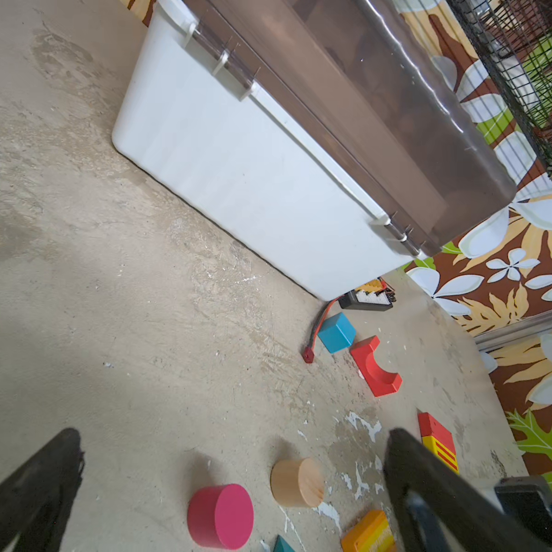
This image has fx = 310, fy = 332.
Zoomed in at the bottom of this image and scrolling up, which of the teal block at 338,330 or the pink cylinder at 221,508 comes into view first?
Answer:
the pink cylinder
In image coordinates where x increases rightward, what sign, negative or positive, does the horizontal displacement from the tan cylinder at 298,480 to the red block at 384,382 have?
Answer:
positive
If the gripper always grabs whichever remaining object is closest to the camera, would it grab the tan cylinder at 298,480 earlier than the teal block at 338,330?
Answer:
yes
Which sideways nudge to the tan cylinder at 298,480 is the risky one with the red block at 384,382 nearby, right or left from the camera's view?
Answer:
right
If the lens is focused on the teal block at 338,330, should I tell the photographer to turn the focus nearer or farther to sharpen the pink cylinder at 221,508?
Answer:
nearer
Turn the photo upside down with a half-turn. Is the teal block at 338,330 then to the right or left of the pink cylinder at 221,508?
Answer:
left
